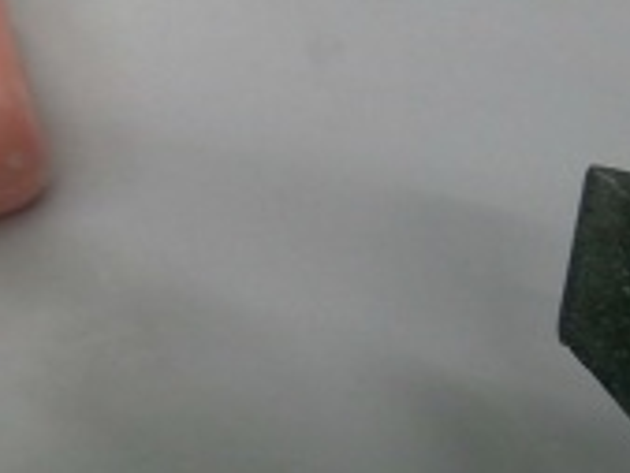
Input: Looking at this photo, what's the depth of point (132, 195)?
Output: 0.138 m.
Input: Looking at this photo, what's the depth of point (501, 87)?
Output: 0.155 m.
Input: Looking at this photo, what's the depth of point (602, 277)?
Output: 0.096 m.
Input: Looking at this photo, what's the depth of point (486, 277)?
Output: 0.138 m.
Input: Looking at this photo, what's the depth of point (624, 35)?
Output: 0.162 m.
